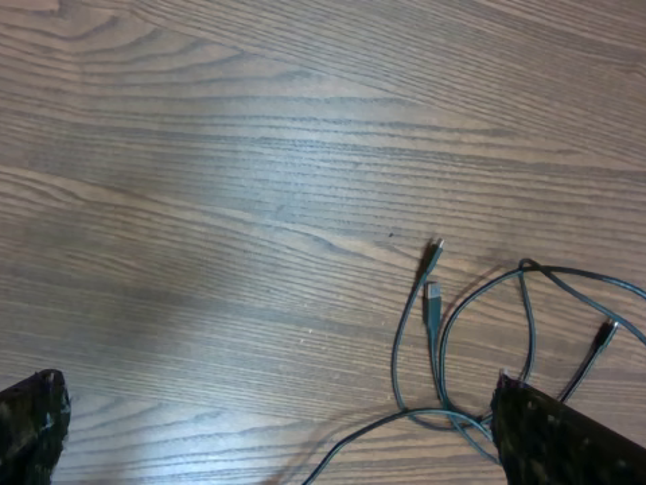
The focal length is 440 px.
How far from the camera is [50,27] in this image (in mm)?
293

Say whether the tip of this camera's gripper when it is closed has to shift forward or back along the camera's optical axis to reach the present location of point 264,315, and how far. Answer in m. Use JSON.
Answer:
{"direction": "forward", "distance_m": 0.264}

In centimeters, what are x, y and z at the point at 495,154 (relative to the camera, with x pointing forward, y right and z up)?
(39.7, 15.1, 7.8)

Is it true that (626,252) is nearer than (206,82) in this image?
No

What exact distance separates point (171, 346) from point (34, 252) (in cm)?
12.5

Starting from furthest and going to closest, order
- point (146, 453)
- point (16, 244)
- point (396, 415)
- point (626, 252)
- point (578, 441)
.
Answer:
point (626, 252) → point (396, 415) → point (146, 453) → point (16, 244) → point (578, 441)

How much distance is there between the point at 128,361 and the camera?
0.33m

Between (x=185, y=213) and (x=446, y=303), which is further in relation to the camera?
(x=446, y=303)

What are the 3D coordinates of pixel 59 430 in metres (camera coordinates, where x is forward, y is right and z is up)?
(0.088, -0.056, -0.040)

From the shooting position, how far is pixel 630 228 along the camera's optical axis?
17.50 inches

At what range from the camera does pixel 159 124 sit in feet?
1.05

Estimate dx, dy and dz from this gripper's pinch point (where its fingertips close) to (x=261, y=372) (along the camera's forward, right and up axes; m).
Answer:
(0.269, -0.043, -0.075)

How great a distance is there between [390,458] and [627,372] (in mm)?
262

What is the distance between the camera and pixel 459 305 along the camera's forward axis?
1.328 ft

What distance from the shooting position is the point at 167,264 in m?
0.33

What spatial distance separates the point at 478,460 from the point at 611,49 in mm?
401

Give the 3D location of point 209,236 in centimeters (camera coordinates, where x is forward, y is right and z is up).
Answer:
(33.9, -9.0, 0.5)

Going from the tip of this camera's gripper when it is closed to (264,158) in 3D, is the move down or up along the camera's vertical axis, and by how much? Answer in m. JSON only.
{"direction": "up", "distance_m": 0.100}

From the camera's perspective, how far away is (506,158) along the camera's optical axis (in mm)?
400

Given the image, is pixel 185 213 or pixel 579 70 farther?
pixel 579 70

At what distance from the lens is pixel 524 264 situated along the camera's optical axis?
16.45 inches

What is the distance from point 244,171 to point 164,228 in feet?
0.25

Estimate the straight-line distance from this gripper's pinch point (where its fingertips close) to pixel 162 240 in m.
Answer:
0.27

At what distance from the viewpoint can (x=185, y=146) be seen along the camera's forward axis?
0.33m

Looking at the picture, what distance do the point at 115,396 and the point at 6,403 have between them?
30.1 cm

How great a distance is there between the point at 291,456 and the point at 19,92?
35.9cm

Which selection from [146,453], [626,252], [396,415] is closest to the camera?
[146,453]
